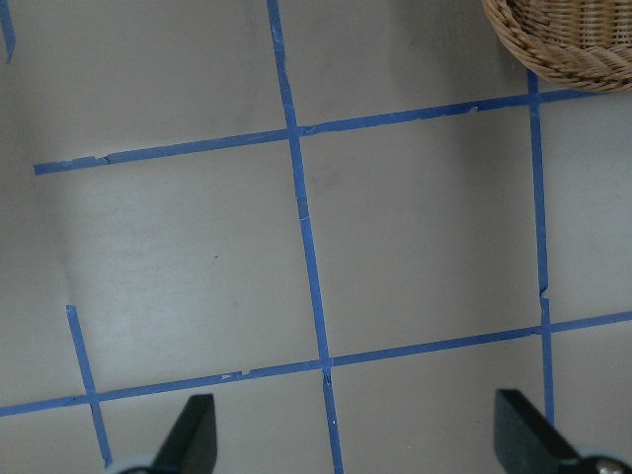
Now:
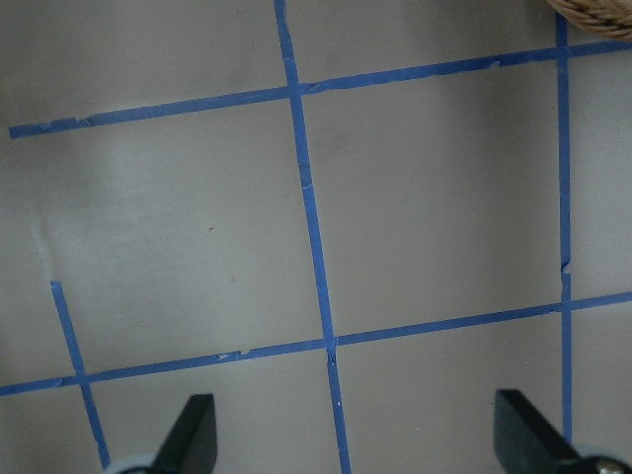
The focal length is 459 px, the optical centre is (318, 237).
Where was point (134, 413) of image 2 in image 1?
[141, 431]
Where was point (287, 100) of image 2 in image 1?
[286, 141]
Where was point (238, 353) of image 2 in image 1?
[239, 373]
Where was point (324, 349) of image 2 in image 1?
[320, 369]
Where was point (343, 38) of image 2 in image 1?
[336, 86]
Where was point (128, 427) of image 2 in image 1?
[135, 444]
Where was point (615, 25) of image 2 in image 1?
[577, 77]
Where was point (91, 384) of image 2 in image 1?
[100, 403]
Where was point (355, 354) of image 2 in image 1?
[348, 374]
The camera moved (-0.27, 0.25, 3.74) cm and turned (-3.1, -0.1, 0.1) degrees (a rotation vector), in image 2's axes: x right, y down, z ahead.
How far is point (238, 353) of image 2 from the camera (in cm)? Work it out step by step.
Same point in image 1: (239, 373)
Lens distortion: small
Corrected for the turn = (239, 373) rotated by (3.1, 0.1, -0.1) degrees = (241, 346)
Disparity in y = 346 − 353 = -7 px, too small to triangulate
Depth by eye ≈ 45.1 cm
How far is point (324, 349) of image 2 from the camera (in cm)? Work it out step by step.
Same point in image 1: (320, 369)
Lens distortion: small
Corrected for the turn = (320, 369) rotated by (3.1, 0.1, -0.1) degrees = (321, 342)
Disparity in y = 342 − 349 = -7 px, too small to triangulate
Depth by eye ≈ 45.4 cm
